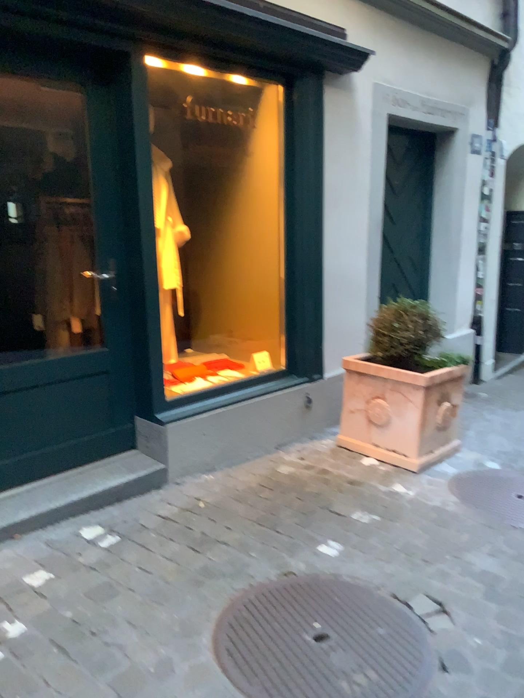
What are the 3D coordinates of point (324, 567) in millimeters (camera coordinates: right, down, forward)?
(252, 891, 2277)

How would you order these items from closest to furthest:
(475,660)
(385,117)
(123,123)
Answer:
(475,660) → (123,123) → (385,117)

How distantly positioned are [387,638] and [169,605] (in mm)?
742

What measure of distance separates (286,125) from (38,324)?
223cm

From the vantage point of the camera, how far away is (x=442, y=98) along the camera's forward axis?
4.37 m

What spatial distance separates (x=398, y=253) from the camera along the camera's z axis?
4707mm

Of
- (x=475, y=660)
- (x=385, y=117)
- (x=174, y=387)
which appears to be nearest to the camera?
(x=475, y=660)

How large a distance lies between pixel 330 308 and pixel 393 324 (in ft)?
1.62

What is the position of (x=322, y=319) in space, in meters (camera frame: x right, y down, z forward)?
(0.38, -0.14, 3.63)

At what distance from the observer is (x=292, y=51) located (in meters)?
3.05

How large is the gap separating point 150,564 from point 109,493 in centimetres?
58

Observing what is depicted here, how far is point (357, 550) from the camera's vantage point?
240cm

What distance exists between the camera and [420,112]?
166 inches

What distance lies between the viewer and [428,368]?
10.8 feet

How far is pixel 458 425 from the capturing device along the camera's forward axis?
4.02 meters

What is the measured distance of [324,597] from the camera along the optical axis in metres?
2.08

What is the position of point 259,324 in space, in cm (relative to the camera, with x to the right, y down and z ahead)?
(-1, -12, 417)

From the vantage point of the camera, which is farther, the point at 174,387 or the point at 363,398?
the point at 363,398

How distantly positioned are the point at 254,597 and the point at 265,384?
60.0 inches

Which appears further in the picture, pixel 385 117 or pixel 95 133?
pixel 385 117

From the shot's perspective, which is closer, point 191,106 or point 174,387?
point 191,106

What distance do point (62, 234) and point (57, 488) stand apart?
1827 millimetres

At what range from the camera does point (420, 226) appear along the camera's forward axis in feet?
15.7
